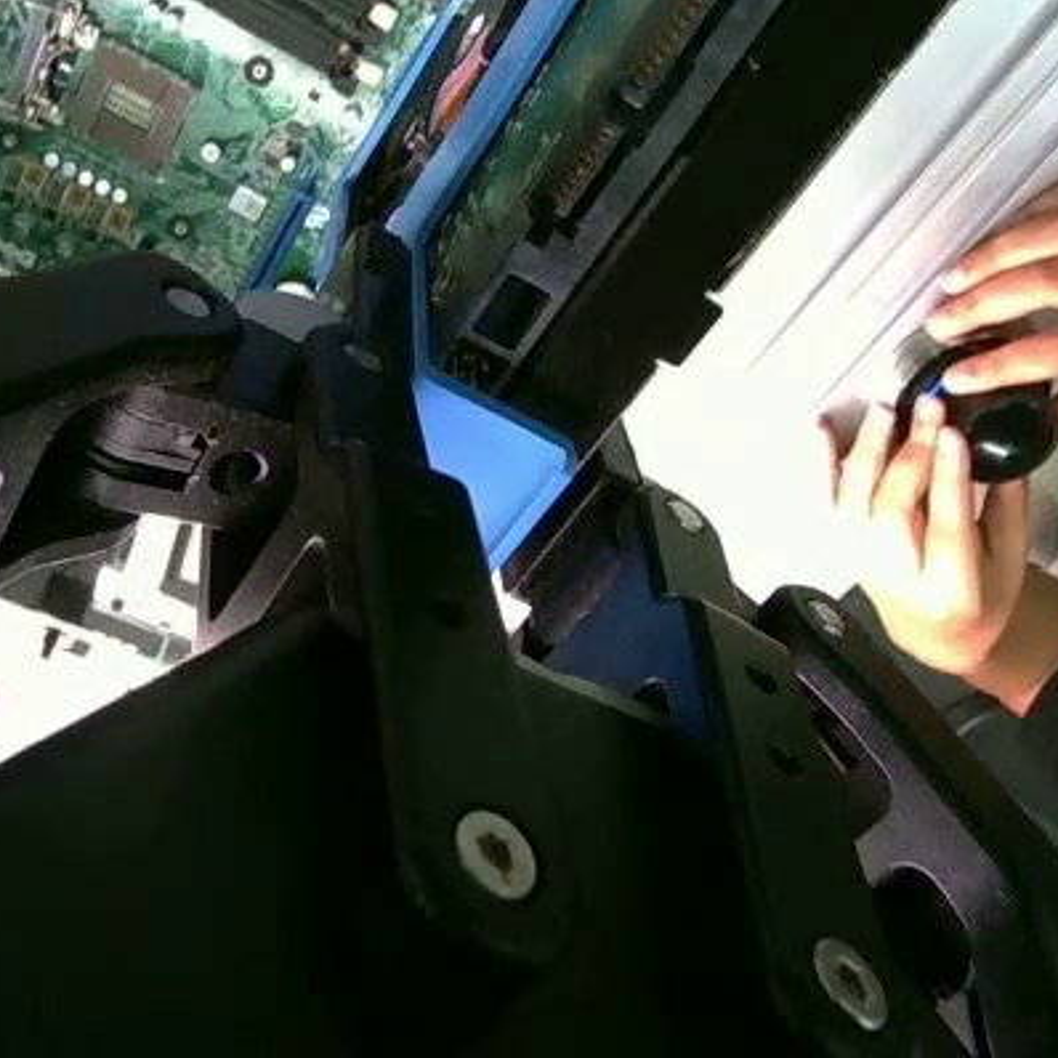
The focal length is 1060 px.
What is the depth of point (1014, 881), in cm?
9.2
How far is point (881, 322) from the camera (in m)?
0.479
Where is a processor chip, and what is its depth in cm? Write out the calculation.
Pixel: (128, 107)
Endpoints: (82, 83), (180, 131)
Size in pixels = sqrt((180 - 82)^2 + (131 - 83)^2) = 109 px
Physical size: about 4.1 cm
Distance from the camera = focal length * physical size / size in pixels = 1060 * 4.1 / 109 = 39.9 cm
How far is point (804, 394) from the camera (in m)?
0.501
